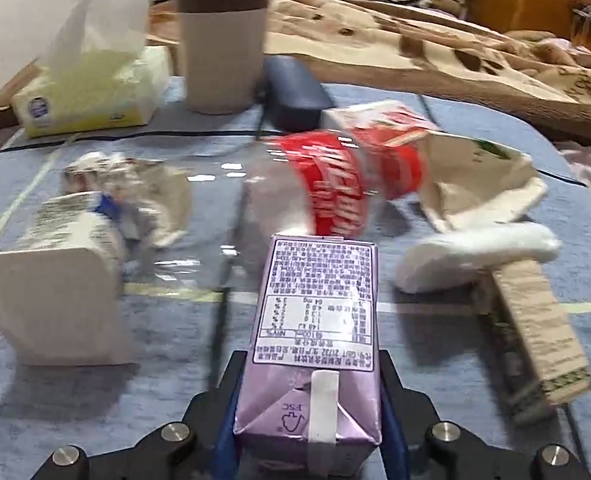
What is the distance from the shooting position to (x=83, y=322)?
0.395 feet

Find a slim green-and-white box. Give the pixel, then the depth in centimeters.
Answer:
[541,331], 12.8 centimeters

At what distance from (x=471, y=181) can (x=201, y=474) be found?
0.229 m

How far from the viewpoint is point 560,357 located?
0.119m

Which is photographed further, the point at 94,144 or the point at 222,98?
the point at 222,98

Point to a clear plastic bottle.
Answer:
[317,190]

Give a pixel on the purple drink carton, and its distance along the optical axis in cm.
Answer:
[317,343], 9.8 cm

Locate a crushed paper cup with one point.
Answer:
(481,178)

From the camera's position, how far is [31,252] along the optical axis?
0.102 m

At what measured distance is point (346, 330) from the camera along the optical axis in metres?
0.101

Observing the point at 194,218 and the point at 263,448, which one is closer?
the point at 263,448

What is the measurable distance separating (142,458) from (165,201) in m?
0.148

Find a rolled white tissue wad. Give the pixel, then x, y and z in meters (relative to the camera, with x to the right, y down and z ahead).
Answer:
[474, 251], at (0.076, 0.004, 0.147)

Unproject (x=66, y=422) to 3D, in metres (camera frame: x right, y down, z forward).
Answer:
(-0.093, 0.071, 0.116)

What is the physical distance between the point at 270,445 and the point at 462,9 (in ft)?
9.198

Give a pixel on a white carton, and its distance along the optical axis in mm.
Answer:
[55,300], 111 mm

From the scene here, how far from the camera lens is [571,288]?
0.184 m

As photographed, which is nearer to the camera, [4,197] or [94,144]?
[4,197]

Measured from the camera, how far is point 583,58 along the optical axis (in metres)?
0.854

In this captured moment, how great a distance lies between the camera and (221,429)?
0.078 metres

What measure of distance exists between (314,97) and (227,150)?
9.0cm

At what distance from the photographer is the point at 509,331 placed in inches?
5.43

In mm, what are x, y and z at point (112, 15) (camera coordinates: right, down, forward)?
(-157, -193, 250)
